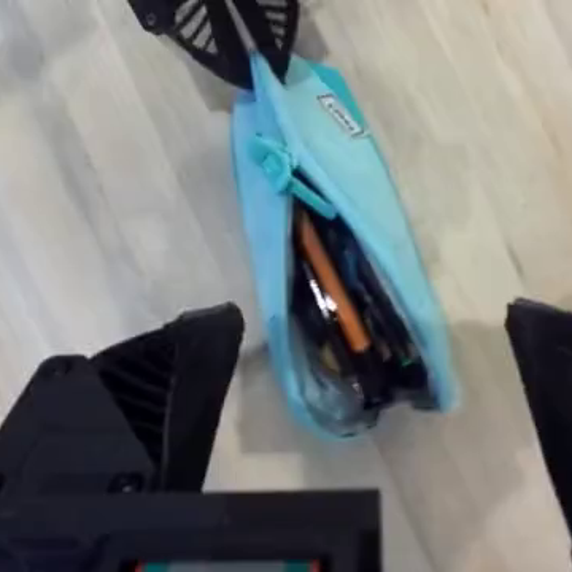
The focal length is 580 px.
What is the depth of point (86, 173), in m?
0.38
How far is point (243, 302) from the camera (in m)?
0.38
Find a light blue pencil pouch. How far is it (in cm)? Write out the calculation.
Location: (309, 166)
Edge pixels: (252, 256), (405, 220)
Size in pixels = sqrt((405 - 252)^2 + (256 - 220)^2) = 157 px
True size: about 8.6 cm
Depth = focal length * true size / size in pixels = 580 * 8.6 / 157 = 31.8 cm
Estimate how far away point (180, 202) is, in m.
0.38
